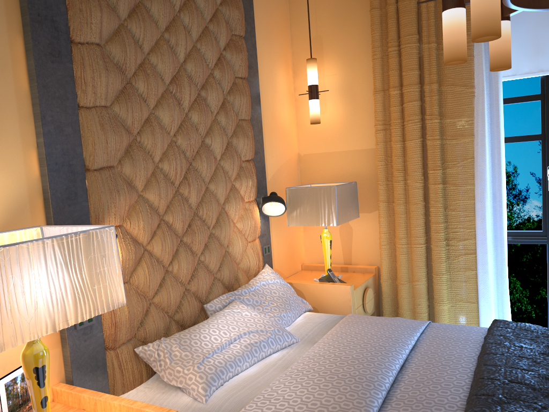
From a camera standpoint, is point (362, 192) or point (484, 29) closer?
point (484, 29)

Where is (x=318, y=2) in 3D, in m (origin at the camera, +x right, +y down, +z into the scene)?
(0.37, -1.83, 4.07)

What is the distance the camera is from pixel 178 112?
2.75 meters

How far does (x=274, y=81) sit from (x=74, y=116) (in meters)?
2.11

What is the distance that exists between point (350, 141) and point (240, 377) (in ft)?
7.70

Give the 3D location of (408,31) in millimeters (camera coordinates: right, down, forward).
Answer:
(998, -1372, 3534)

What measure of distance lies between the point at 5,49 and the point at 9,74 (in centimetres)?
10

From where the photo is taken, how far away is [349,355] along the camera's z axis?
2415 millimetres

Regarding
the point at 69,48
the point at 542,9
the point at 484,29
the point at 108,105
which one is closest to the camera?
the point at 484,29

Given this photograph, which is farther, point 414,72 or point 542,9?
point 414,72

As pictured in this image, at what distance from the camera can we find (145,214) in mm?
2505

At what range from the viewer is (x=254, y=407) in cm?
208

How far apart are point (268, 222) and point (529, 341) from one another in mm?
1965

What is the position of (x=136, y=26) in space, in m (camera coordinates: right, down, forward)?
(-0.72, -0.99, 2.48)

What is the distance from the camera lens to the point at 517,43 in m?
3.59

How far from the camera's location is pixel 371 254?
412 cm

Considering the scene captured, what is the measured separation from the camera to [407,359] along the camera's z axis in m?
2.50

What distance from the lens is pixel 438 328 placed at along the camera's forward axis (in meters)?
2.92

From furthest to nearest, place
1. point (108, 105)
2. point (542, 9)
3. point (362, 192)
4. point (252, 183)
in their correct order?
1. point (362, 192)
2. point (252, 183)
3. point (108, 105)
4. point (542, 9)

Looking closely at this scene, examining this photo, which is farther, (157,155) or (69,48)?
(157,155)

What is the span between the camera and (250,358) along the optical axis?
250 centimetres

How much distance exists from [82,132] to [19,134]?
280 millimetres

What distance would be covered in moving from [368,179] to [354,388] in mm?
2262
